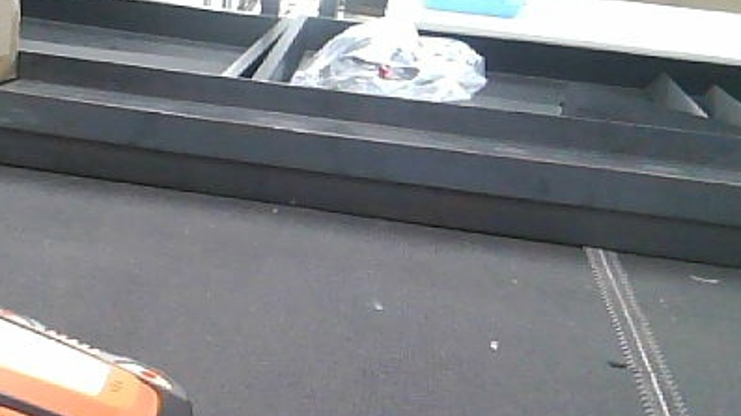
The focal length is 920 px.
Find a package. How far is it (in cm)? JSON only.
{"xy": [383, 56], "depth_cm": 158.0}
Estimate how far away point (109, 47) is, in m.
1.712
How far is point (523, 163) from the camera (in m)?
0.840
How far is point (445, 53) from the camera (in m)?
1.584
